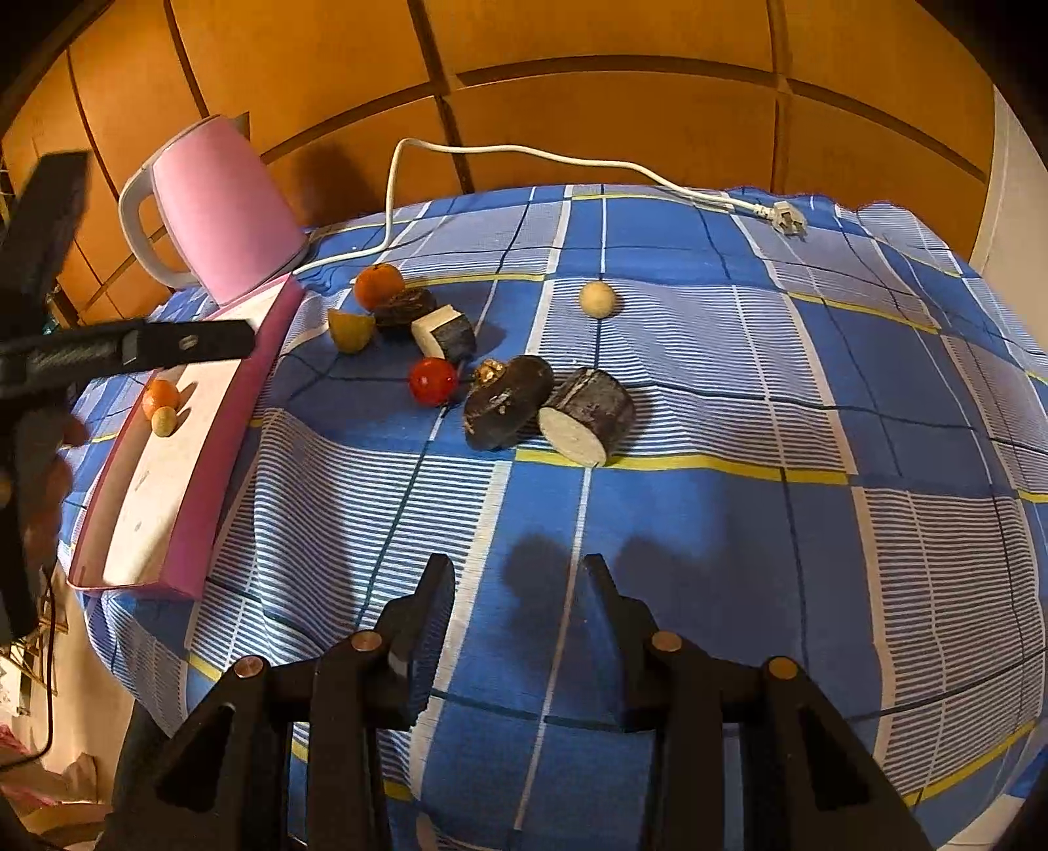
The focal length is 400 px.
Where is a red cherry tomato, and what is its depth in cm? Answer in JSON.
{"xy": [431, 380], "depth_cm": 20.0}
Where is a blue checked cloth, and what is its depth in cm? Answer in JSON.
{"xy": [827, 483], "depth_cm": 14.5}
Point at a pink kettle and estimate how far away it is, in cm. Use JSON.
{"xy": [227, 217], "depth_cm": 29.2}
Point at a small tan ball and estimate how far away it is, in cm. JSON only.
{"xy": [598, 300], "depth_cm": 22.7}
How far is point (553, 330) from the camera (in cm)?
23.5
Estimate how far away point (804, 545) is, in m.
0.13
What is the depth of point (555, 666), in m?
0.13
